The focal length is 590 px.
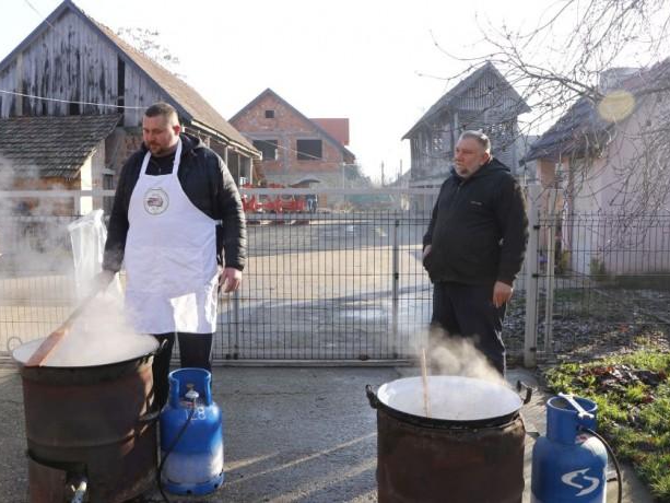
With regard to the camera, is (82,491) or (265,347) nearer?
(82,491)

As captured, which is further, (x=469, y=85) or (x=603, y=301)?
(x=603, y=301)

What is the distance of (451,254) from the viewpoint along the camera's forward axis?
405cm

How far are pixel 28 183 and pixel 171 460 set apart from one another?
1236cm

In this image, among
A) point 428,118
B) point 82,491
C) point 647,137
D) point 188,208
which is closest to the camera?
point 82,491

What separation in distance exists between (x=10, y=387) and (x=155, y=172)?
2.91 metres

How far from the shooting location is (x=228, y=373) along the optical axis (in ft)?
18.7

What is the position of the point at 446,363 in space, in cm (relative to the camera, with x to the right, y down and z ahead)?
(80, 80, 421)

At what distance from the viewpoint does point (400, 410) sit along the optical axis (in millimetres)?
2668

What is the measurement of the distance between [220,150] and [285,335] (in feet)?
60.6

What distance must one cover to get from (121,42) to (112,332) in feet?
57.8

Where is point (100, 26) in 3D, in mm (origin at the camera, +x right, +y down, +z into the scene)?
(-6964, -6659, 17530)

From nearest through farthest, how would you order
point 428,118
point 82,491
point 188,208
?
1. point 82,491
2. point 188,208
3. point 428,118

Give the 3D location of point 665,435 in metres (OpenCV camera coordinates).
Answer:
(2.30, 1.28, 4.06)

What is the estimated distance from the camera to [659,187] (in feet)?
14.3

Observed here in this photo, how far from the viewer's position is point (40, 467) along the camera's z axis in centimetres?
296

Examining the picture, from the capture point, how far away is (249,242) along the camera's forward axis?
6697 millimetres

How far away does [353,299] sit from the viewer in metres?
9.79

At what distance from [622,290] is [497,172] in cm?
664

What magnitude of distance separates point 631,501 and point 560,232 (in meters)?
3.52

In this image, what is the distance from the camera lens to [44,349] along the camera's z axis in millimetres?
2949

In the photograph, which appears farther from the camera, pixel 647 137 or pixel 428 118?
pixel 428 118

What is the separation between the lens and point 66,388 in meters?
2.87
